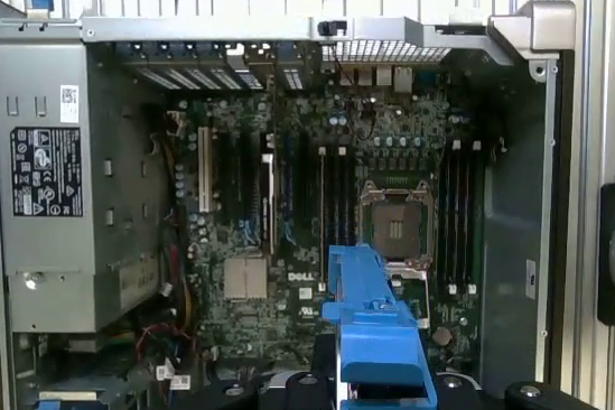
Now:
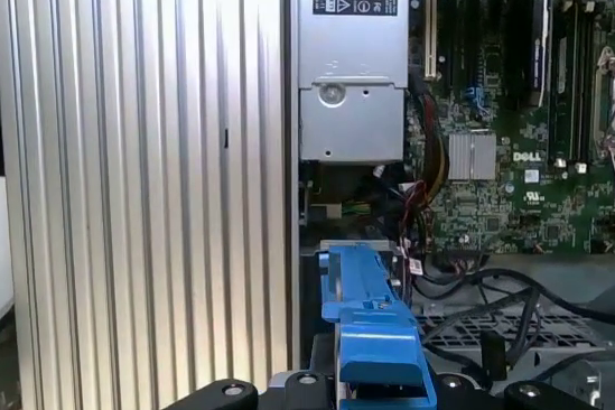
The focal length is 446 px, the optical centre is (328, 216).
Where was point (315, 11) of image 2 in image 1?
[15, 214]
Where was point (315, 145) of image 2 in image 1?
[22, 319]
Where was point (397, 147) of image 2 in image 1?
[91, 321]
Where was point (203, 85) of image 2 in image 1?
hidden
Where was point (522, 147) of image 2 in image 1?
[296, 268]
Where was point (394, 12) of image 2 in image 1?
[80, 214]
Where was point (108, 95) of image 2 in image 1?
out of view
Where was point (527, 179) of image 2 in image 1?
[301, 296]
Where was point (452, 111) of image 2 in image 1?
[231, 237]
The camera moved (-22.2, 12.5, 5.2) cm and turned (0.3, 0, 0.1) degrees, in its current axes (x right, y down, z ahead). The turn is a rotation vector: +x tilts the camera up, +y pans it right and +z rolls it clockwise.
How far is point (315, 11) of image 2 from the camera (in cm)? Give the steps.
In image 1: (15, 214)
Lens distortion: small
Without the rotation = (15, 214) rotated by (-0.3, 0, -0.1) degrees = (15, 217)
Shift in x = 15 - 315 = -300 px
Pixels from centre = 15 - 328 = -313 px
Depth = (focal length * move right - pixels from centre * move ahead) / shift = (446 * (-22.2) - (-313) * 5.2) / (-300) = (-9901.2 - (-1627.6)) / (-300) = -8273.6 / (-300) = 27.6 cm
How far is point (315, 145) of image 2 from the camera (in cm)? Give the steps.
In image 1: (22, 319)
Lens distortion: small
Without the rotation = (22, 319) rotated by (-0.3, 0, -0.1) degrees = (22, 322)
Shift in x = 22 - 315 = -293 px
Pixels from centre = 22 - 328 = -306 px
Depth = (focal length * move right - pixels from centre * move ahead) / shift = (446 * (-22.2) - (-306) * 5.2) / (-293) = (-9901.2 - (-1591.2)) / (-293) = -8310 / (-293) = 28.4 cm
